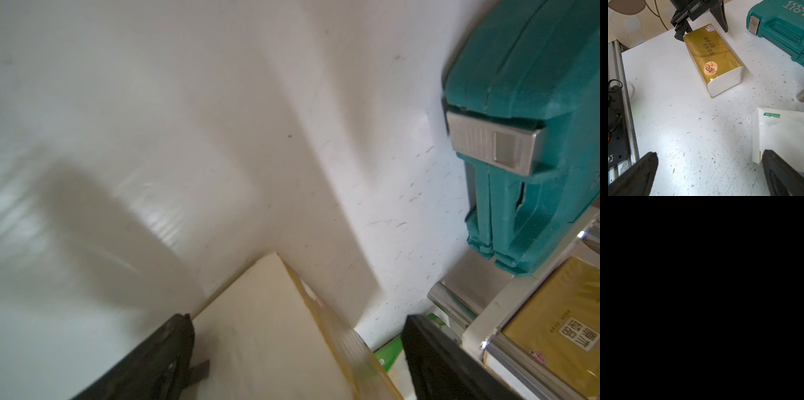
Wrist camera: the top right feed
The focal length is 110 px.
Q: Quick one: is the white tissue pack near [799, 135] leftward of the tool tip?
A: No.
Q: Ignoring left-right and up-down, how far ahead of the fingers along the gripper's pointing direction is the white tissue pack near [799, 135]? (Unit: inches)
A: 2.7
